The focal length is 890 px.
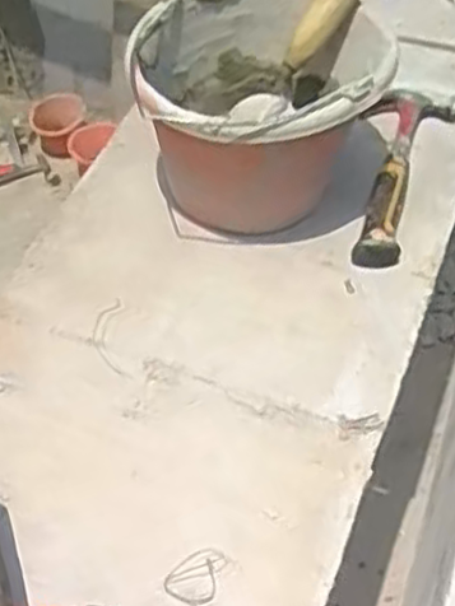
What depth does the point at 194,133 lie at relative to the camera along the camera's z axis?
780 millimetres

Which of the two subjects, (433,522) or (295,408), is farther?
(433,522)

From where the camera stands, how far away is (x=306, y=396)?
0.79 m

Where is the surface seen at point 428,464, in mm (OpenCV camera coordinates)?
(637, 515, 2879)

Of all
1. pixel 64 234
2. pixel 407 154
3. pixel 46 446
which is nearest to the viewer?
pixel 46 446

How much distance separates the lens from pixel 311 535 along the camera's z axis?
2.271 ft

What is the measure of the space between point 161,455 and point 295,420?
4.74 inches

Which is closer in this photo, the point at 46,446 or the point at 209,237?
the point at 46,446

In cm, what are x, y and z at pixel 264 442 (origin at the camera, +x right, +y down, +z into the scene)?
(3.1, 11.8, 75.6)

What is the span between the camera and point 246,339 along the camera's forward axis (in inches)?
32.70

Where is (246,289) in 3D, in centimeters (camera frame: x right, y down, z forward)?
(1.8, -1.2, 86.7)

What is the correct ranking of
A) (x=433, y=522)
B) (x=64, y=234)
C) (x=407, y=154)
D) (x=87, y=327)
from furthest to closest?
(x=433, y=522) > (x=407, y=154) > (x=64, y=234) > (x=87, y=327)

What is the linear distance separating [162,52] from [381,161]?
0.26 meters

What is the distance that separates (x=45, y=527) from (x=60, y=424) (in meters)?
0.10

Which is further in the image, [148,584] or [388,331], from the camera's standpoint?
[388,331]

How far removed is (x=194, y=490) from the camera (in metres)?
0.72

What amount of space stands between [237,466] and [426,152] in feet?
1.46

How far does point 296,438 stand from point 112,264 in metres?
0.26

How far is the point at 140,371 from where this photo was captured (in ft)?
2.60

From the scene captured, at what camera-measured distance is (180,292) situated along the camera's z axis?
0.86m

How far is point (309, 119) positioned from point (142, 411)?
0.28m

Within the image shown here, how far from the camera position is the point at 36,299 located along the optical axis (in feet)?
2.74

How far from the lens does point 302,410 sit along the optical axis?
2.555 ft
